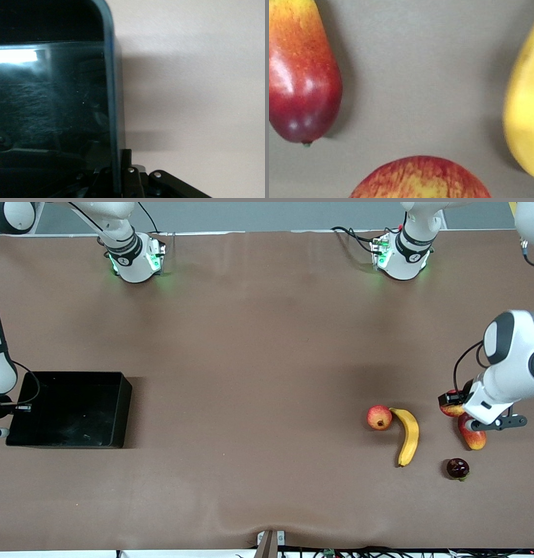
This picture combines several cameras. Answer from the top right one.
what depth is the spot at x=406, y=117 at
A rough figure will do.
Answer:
33 centimetres
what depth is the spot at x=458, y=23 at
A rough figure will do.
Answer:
31 centimetres
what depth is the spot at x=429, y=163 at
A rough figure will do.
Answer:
15 centimetres
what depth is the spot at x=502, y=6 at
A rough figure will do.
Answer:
30 centimetres
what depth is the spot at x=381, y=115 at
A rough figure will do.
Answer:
34 centimetres
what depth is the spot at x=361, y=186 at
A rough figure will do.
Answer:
15 centimetres
